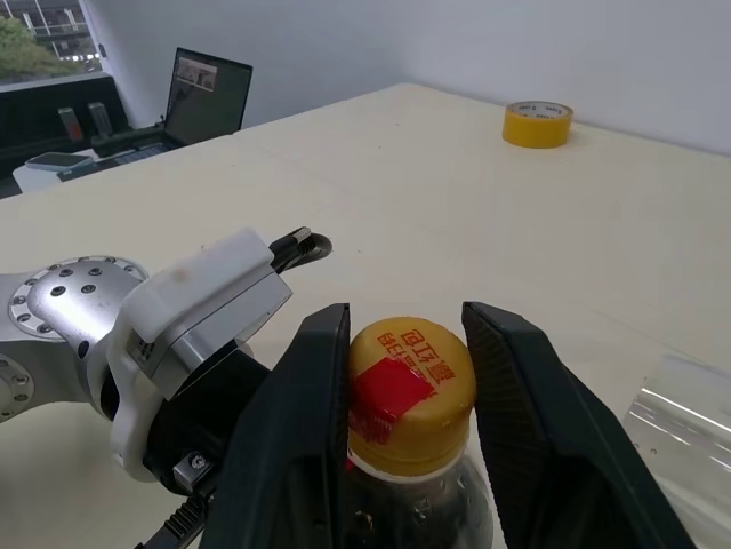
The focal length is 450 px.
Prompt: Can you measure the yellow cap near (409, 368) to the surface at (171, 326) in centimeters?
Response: 6.7 cm

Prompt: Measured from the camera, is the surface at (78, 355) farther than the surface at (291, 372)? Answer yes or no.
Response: yes

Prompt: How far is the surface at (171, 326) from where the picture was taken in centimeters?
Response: 11.7 cm

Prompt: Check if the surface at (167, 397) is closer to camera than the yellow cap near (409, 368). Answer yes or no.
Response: no

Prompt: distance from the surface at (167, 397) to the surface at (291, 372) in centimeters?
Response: 7.8 cm

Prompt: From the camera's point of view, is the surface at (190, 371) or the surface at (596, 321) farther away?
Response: the surface at (596, 321)

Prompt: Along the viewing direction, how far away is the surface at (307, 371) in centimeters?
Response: 7.1 cm

